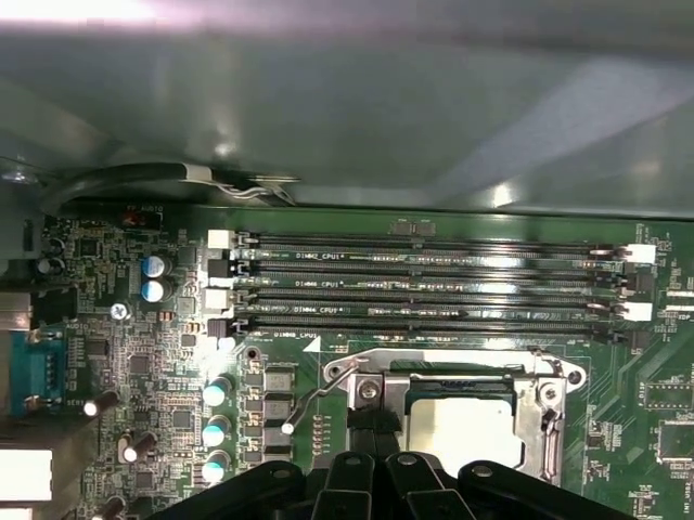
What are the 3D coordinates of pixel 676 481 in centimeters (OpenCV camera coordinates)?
(13.6, 8.9, 17.5)

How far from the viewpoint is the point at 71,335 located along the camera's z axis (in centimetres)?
16.4

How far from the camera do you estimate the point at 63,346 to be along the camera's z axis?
0.536 feet

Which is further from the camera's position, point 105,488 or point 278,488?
point 105,488

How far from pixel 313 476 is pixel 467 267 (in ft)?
0.31

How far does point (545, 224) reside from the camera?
6.58 inches

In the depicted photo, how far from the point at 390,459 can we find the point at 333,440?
0.06 metres

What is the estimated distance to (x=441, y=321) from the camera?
0.17 meters

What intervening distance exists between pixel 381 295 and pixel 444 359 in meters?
0.04

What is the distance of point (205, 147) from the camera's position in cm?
9.9

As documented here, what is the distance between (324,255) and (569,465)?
0.13 meters

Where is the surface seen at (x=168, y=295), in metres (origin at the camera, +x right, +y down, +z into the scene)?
(-0.068, 0.011, 0.163)

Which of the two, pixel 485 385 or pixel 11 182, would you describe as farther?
pixel 485 385

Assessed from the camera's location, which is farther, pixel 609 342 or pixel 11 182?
pixel 609 342

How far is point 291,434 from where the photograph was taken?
0.546 feet

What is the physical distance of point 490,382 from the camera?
164 mm

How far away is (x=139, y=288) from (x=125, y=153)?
0.08 metres

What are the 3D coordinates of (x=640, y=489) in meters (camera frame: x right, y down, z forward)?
(0.121, 0.092, 0.175)

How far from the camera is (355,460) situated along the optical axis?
113 mm

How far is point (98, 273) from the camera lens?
0.16m

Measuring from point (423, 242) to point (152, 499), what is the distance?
147mm
